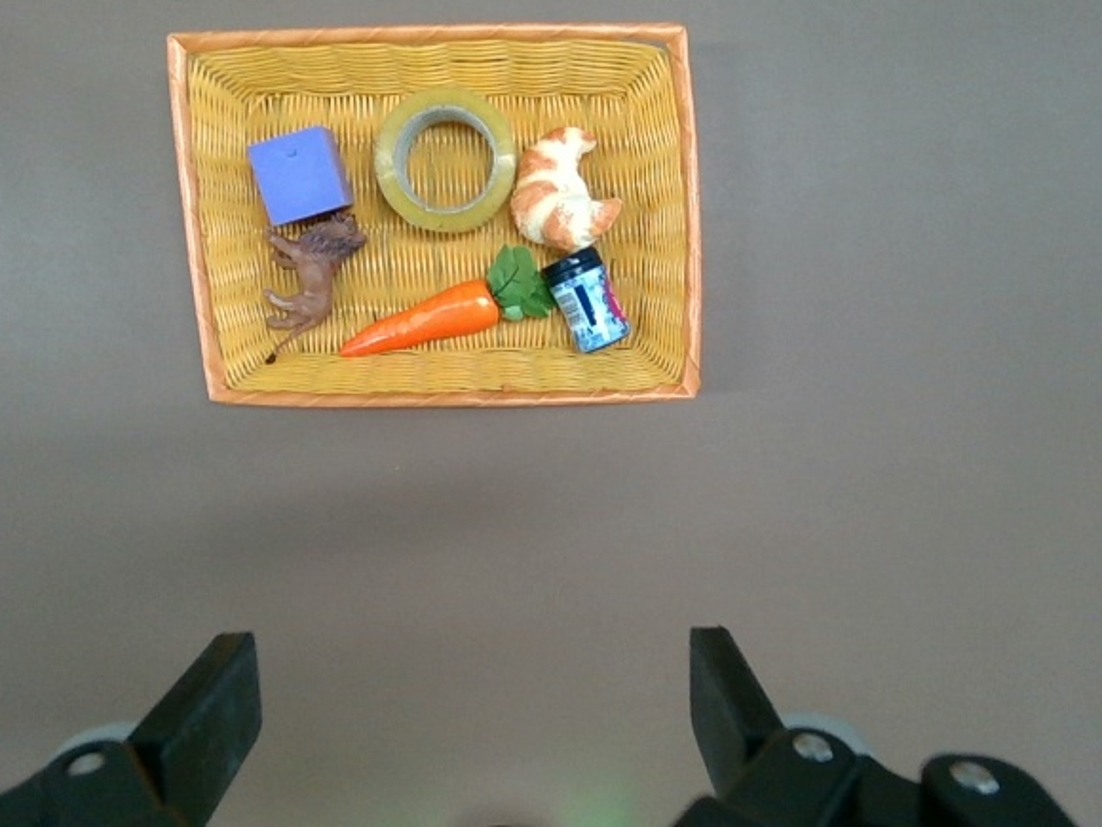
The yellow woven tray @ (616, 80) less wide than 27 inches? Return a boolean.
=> true
